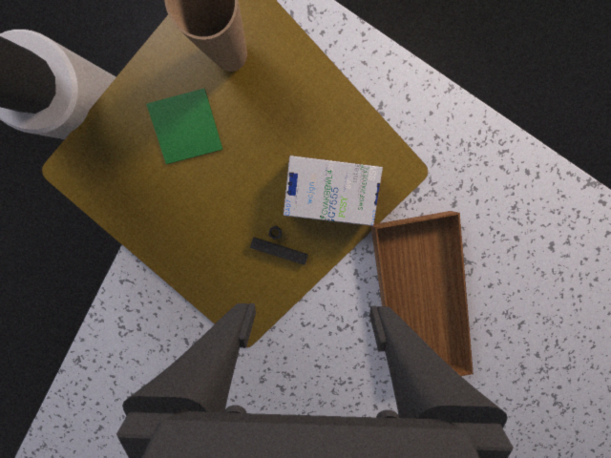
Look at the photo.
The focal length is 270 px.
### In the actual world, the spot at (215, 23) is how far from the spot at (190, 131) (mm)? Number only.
98

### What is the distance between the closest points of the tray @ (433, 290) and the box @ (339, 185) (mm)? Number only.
7

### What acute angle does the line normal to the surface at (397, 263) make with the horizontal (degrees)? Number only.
90

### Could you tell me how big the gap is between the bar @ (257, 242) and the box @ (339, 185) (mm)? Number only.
36

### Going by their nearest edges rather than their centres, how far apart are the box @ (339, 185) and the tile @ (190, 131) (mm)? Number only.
71

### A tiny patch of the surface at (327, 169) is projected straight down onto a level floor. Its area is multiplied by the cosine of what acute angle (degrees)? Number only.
0

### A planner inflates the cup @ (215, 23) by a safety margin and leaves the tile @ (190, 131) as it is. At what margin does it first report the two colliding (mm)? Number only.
25

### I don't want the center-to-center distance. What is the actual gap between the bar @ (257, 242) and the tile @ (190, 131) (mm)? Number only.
97

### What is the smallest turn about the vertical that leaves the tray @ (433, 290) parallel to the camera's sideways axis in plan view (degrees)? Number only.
80

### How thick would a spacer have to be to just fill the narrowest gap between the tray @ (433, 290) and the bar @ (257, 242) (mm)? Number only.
73

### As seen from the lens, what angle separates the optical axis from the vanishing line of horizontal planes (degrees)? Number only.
81

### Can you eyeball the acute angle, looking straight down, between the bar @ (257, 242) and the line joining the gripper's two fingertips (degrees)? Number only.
18

